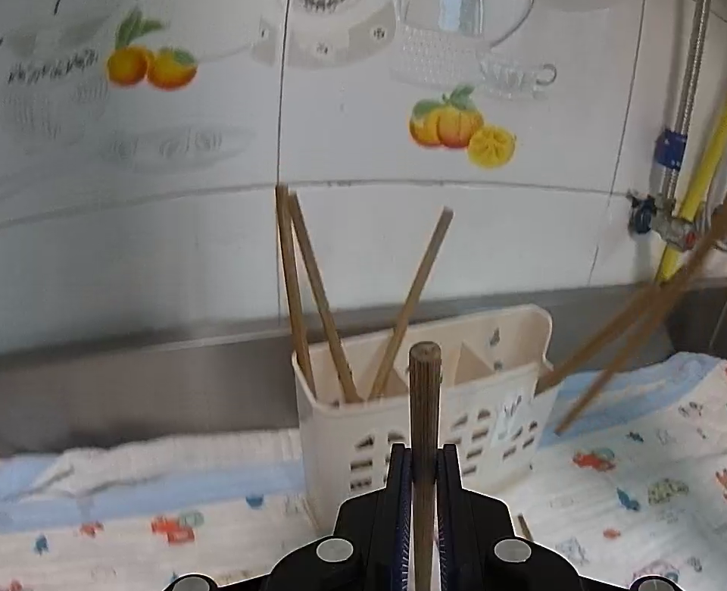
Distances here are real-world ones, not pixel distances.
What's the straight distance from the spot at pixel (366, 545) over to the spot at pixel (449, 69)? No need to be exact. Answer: 34 centimetres
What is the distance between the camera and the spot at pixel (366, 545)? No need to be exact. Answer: 8 centimetres
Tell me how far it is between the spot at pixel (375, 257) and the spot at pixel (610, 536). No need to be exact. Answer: 31 centimetres
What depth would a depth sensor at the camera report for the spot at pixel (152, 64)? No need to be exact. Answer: 27 centimetres
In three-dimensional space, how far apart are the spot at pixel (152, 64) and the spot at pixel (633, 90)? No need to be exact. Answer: 42 centimetres
